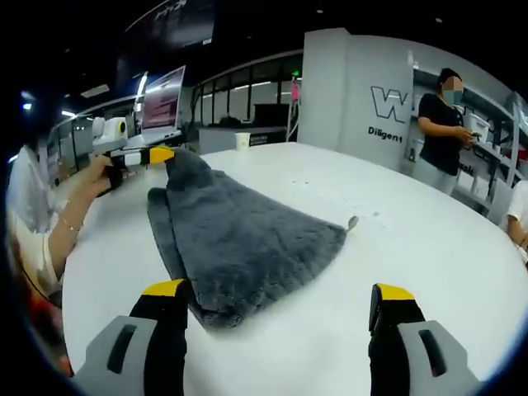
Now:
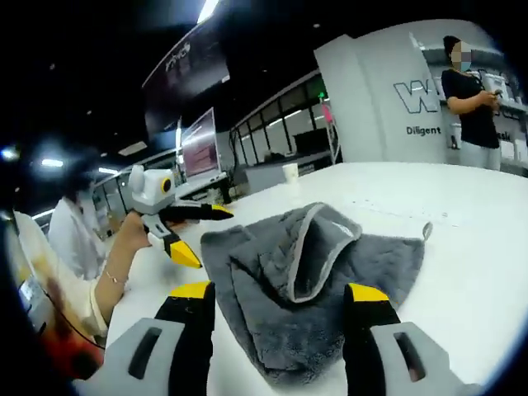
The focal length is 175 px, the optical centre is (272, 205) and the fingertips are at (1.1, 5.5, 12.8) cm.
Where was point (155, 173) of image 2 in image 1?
[115, 122]
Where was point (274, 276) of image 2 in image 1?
[212, 233]
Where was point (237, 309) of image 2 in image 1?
[177, 260]
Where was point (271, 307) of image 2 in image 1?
[206, 258]
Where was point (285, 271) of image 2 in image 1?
[222, 229]
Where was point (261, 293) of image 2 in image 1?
[199, 247]
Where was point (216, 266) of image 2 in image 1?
[161, 223]
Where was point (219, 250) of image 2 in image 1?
[164, 207]
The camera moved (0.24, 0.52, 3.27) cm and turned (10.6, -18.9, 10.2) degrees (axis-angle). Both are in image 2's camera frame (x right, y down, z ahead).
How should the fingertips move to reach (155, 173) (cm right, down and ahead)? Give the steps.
In image 1: (115, 122)
Lens distortion: too large to triangulate
Estimated depth ~ 23.3 cm
Right of the camera ~ -18.9 cm
Down from the camera ~ -5.1 cm
Offset = (right, down, depth) - fingertips = (-18.9, -5.1, 23.3) - (1.1, 5.5, 12.8) = (-20.0, -10.6, 10.5) cm
Between the fingers? no
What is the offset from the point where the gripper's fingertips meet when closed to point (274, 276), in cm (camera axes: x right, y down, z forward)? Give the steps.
In image 1: (212, 233)
Lens distortion: small
Corrected for the turn = (212, 233) rotated by (-10.6, 18.9, -10.2) degrees = (279, 271)
Disparity in x = 279 - 274 = 5 px, too small to triangulate
Estimated depth ~ 15.0 cm
Right of the camera ~ 0.1 cm
Down from the camera ~ 6.5 cm
Offset = (right, down, depth) - fingertips = (0.1, 6.5, 15.0) - (1.1, 5.5, 12.8) = (-1.0, 1.0, 2.2) cm
Between the fingers? no
